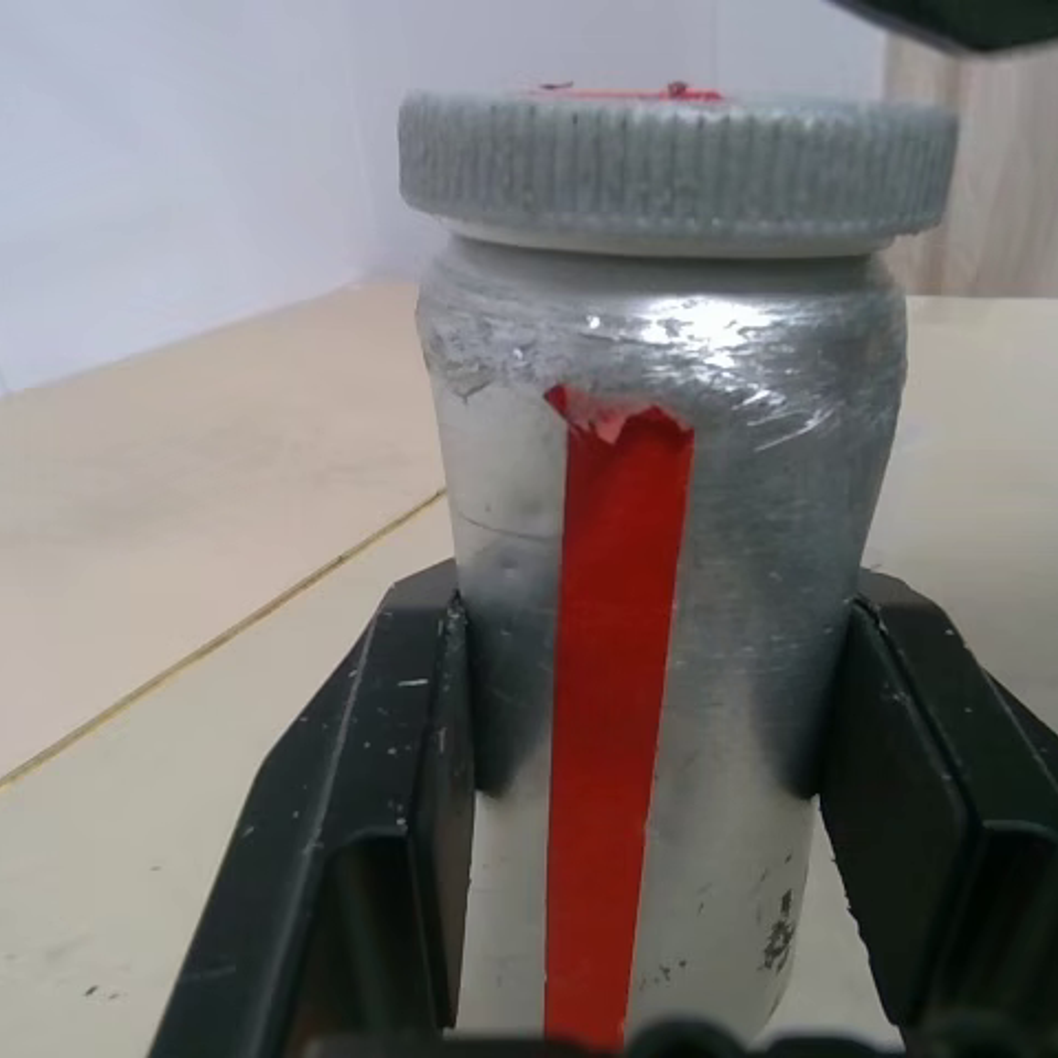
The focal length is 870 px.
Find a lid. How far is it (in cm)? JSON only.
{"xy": [679, 157], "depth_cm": 5.8}
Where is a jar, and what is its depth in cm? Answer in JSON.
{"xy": [664, 662], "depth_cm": 6.9}
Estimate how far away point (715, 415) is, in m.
0.063
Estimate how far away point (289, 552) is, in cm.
33.4
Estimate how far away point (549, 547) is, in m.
0.070
